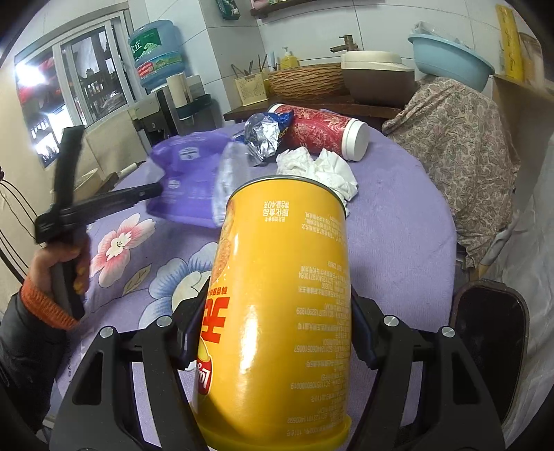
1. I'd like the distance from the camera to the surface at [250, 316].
About 6.7 centimeters
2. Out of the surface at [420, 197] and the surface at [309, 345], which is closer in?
The surface at [309, 345]
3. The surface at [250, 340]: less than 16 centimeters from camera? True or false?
True
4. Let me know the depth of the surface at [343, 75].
About 55.2 centimeters
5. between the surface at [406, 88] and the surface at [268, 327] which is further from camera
The surface at [406, 88]
